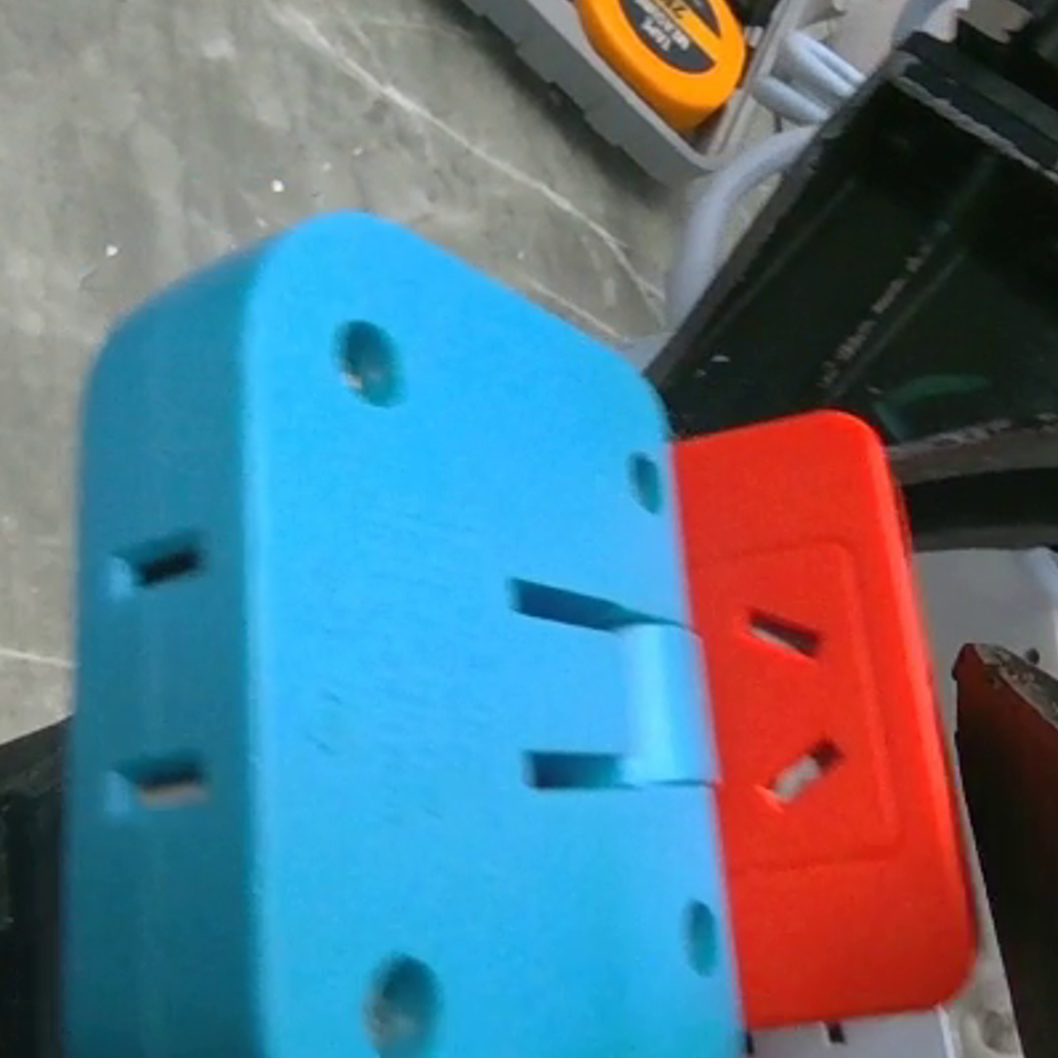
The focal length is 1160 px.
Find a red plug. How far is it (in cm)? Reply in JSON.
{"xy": [812, 721], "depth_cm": 11.0}
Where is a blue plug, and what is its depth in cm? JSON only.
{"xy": [384, 692], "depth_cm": 6.9}
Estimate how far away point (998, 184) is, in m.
0.170
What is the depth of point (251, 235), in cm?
26.3
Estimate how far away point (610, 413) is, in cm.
10.1
